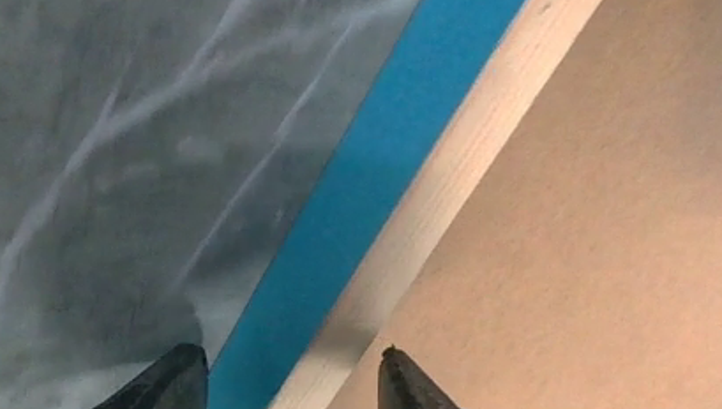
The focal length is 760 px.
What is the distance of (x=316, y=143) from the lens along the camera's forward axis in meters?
0.137

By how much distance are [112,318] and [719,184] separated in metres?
0.152

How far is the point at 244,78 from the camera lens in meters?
0.122

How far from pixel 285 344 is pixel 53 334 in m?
0.043

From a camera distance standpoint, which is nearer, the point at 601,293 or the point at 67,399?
the point at 67,399

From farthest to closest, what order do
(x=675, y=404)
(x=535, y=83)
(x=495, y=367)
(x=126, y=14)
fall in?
(x=675, y=404)
(x=495, y=367)
(x=535, y=83)
(x=126, y=14)

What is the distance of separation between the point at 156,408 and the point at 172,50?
52mm

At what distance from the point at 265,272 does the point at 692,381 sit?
19.2 centimetres

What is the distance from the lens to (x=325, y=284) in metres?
0.141

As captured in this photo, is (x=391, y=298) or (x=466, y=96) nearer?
(x=466, y=96)

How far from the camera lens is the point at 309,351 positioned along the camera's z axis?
144mm

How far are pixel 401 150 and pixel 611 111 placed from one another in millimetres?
53

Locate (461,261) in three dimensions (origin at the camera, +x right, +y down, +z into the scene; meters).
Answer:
(0.021, 0.013, 0.165)

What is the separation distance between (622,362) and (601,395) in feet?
0.050

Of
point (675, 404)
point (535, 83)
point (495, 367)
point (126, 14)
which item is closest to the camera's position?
point (126, 14)

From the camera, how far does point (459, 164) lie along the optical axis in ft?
0.438

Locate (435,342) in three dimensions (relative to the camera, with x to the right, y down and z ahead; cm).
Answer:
(1.7, 3.3, 18.0)

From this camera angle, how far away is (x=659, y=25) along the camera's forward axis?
5.97 inches

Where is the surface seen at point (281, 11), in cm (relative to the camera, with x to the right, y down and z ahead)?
(-1.2, -2.9, 11.8)

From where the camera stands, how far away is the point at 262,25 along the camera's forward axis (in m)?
0.118

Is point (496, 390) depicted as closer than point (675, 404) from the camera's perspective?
Yes

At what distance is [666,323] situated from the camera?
0.234 meters

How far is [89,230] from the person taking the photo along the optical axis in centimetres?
12.3
